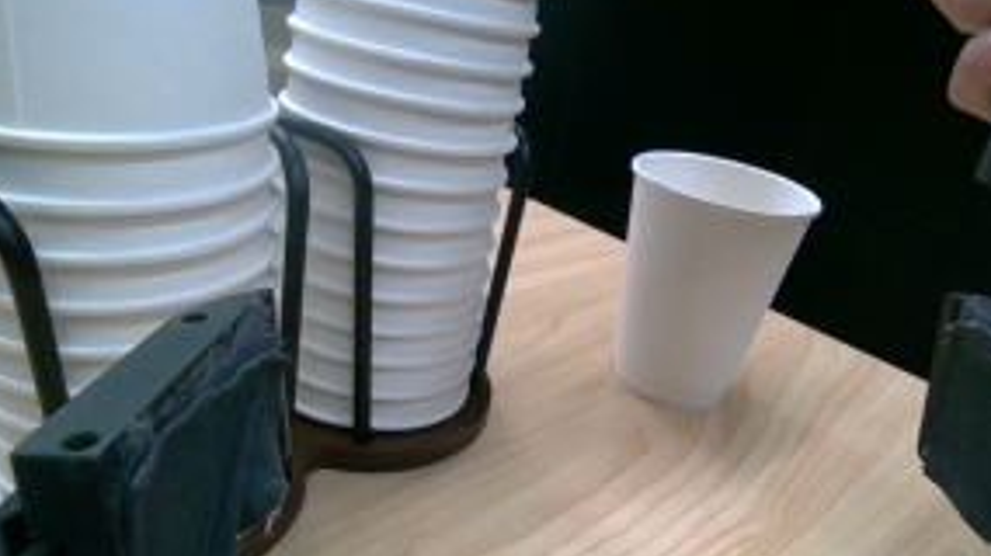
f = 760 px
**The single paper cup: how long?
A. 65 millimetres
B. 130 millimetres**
B

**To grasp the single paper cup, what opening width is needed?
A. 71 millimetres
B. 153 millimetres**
A

